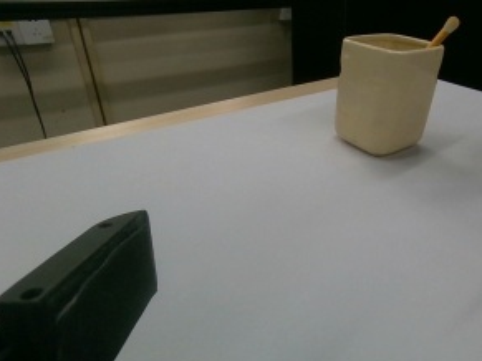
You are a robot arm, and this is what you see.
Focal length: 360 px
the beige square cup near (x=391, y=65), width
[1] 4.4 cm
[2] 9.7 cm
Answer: 2
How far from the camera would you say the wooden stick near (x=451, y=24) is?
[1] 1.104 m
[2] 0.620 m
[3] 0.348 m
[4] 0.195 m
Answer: 3
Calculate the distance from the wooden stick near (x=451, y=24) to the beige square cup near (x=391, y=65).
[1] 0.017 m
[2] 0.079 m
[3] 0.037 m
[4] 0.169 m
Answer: 2
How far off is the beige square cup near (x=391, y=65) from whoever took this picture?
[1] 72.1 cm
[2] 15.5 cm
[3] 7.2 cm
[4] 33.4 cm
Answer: 4
